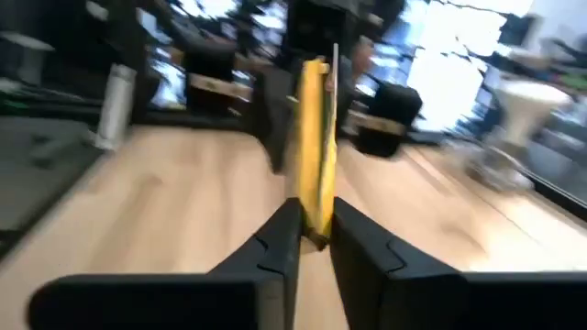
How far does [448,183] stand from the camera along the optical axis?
520 millimetres

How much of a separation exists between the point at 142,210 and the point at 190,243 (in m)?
0.084

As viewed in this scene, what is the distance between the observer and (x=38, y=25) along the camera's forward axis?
62.21 inches

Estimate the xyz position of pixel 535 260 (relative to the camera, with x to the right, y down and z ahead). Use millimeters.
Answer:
(290, 115, 354)

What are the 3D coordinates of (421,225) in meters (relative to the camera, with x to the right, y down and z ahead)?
(0.170, 0.080, 0.392)

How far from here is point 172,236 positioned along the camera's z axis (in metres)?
0.314

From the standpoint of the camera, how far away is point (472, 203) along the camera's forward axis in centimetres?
46.6

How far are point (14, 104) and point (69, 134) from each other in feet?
0.441

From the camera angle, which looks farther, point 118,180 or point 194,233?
point 118,180

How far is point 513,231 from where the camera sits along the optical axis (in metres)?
0.406

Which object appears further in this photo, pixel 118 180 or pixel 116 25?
pixel 116 25

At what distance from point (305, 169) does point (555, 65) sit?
147.74 inches

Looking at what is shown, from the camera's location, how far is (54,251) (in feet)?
0.900

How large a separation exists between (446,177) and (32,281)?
1.912ft

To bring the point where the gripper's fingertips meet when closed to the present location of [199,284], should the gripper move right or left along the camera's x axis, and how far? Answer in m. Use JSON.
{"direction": "left", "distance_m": 0.022}

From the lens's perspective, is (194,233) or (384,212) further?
(384,212)

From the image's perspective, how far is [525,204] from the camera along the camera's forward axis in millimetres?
484

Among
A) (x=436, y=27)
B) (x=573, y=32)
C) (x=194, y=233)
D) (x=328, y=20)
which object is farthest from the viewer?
(x=436, y=27)

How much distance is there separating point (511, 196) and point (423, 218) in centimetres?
21.4

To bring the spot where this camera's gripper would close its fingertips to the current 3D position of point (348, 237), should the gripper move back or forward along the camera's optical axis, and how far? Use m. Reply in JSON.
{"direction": "back", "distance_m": 0.032}

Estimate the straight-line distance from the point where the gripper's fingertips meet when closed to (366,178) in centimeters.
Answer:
40.6

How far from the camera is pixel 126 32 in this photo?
0.480m

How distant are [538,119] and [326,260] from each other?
442 millimetres

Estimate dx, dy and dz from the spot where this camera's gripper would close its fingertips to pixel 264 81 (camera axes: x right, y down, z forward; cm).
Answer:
(-3.1, -8.1, 11.2)

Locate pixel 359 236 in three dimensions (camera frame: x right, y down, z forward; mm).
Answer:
(16, 18, 74)

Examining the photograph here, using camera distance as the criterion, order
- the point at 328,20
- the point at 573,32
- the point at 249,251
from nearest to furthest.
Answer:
the point at 249,251, the point at 328,20, the point at 573,32

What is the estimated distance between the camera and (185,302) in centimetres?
3.6
